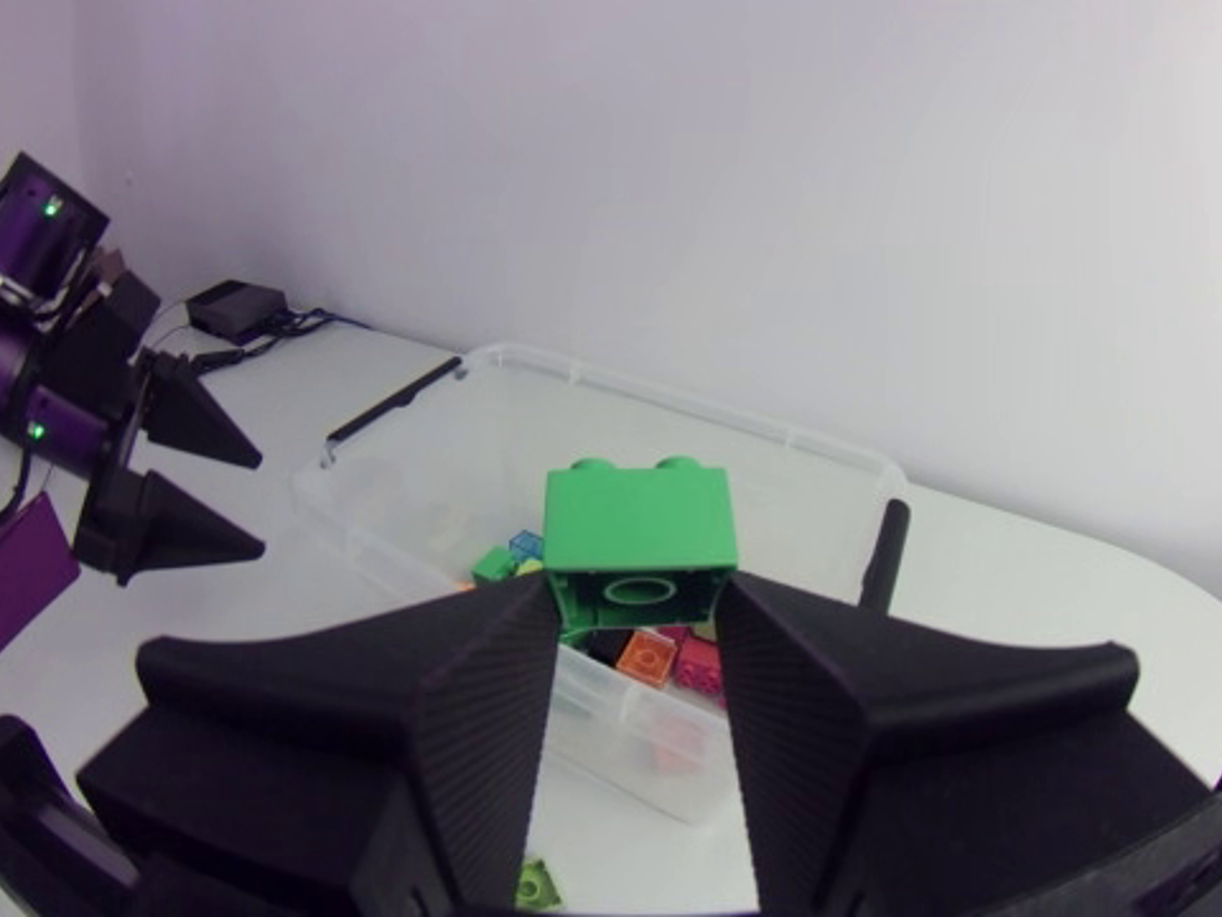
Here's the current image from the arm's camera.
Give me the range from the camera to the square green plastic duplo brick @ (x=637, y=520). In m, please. That's 0.091 m.
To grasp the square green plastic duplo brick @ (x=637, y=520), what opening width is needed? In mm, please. I'd put it at 30 mm.
